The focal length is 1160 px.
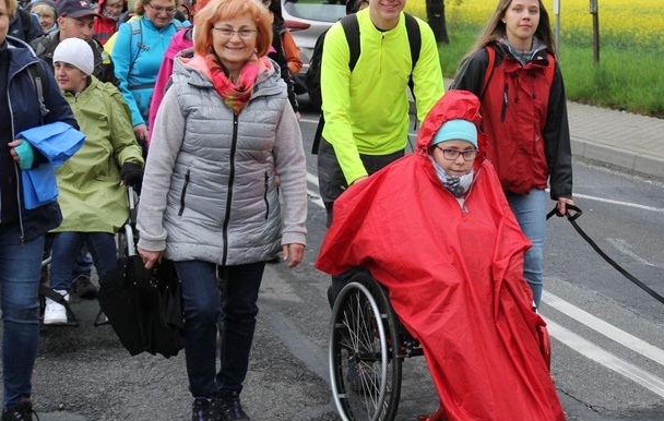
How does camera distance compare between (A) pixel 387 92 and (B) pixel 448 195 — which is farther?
(A) pixel 387 92

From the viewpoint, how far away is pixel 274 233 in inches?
188

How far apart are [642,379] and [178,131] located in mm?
2616

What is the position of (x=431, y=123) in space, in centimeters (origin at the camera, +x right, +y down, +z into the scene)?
(39, -34, 456)

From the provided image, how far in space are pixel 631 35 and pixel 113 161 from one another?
2115 cm

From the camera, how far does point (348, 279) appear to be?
4.89 meters

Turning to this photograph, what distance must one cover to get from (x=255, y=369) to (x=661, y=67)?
45.2 ft

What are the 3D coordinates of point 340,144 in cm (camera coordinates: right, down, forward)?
(4, -29, 507)

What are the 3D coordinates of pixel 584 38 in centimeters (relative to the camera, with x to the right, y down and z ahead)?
(584, -397, 2677)

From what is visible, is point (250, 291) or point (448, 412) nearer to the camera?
point (448, 412)

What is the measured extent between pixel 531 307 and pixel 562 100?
1.40 m

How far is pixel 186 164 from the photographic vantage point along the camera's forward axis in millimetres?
4556

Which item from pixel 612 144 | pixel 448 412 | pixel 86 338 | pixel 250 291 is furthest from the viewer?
pixel 612 144

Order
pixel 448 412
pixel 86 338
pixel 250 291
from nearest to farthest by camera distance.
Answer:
1. pixel 448 412
2. pixel 250 291
3. pixel 86 338

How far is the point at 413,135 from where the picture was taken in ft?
43.3

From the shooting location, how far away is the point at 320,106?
5400 millimetres

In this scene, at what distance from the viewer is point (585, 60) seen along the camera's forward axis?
20.5 meters

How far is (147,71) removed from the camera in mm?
7331

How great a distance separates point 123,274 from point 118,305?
13 centimetres

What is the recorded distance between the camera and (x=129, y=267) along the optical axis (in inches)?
186

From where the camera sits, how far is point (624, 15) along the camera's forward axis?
31.1 m

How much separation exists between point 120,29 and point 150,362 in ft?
8.16

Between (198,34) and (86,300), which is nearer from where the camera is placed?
(198,34)
